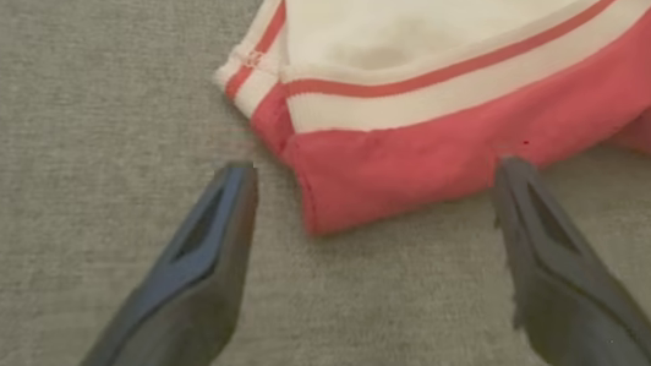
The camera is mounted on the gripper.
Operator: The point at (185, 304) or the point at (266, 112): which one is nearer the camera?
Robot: The point at (185, 304)
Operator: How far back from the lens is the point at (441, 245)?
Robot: 0.148 m
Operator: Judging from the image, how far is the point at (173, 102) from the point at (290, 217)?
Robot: 0.042 m
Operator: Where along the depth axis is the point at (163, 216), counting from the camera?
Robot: 0.136 m
